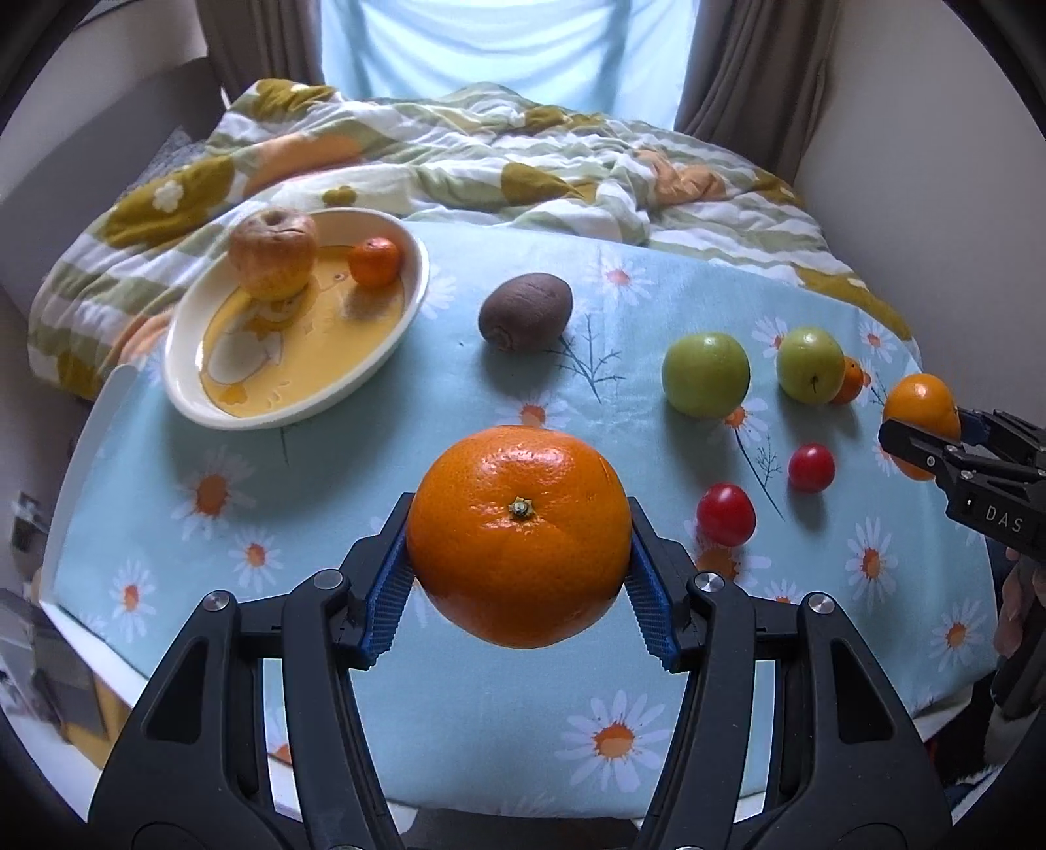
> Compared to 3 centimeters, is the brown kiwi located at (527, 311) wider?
yep
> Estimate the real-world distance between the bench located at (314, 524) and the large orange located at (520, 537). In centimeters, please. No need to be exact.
15 centimeters
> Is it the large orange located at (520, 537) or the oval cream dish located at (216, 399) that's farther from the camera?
the oval cream dish
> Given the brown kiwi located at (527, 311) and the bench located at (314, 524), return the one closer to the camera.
the bench
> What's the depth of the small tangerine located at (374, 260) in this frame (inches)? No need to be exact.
9 inches
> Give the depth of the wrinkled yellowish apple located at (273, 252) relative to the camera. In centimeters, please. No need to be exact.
21 centimeters
